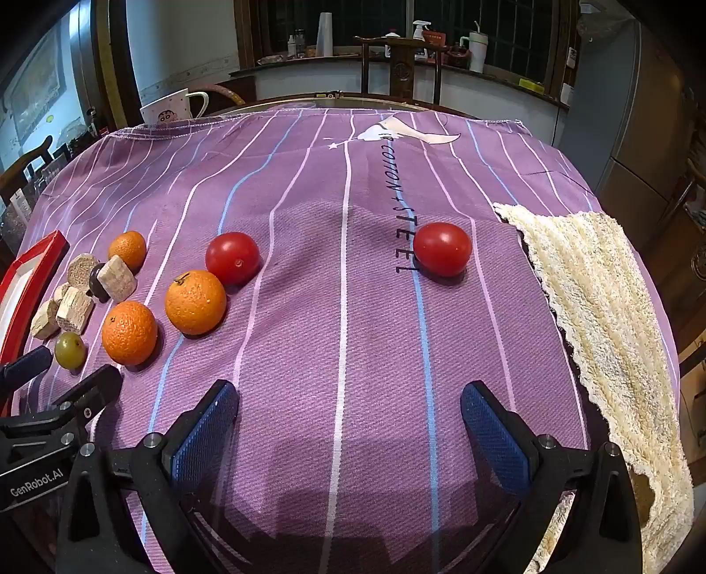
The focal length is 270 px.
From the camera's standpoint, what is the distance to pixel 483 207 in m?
0.20

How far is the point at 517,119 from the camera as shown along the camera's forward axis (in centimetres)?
101.2

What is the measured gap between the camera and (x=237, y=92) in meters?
1.12

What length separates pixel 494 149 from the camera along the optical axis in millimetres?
282

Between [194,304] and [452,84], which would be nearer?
[194,304]

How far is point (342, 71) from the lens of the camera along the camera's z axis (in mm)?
1027

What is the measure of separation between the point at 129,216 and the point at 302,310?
0.22 meters

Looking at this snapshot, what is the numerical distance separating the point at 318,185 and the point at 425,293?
11.2 cm

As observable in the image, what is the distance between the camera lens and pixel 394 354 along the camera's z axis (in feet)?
0.41

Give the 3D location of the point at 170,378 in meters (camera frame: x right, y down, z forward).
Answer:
(-0.091, 0.038, 0.114)

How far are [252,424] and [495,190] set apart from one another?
0.28 m

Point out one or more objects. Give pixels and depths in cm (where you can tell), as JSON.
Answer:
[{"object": "grape", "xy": [69, 349]}, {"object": "red tomato", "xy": [442, 249], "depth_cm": 13.9}, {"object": "cream towel", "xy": [595, 300]}]

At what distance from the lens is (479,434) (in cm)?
8.6

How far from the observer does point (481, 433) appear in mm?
85

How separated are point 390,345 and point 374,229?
0.242 ft

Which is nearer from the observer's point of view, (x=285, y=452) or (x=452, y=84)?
(x=285, y=452)

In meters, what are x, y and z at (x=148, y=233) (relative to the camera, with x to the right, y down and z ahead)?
(-0.172, -0.061, 0.181)

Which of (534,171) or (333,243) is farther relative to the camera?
(534,171)
